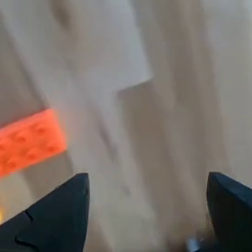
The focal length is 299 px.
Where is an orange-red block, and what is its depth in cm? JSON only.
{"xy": [19, 144], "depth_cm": 22.3}
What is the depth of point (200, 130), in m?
0.271
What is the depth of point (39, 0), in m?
0.206
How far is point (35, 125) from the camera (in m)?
0.223
